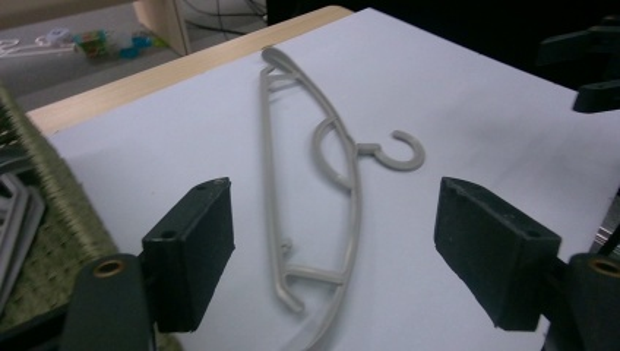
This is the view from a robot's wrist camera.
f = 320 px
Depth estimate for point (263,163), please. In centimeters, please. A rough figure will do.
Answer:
35 centimeters
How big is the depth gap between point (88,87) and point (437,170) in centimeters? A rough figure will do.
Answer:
115 centimeters
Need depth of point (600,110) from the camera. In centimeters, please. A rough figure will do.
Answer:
24 centimeters
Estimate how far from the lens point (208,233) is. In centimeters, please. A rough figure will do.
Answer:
8 centimeters
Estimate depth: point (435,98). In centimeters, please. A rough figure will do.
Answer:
46 centimeters
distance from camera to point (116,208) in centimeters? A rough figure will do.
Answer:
30 centimeters
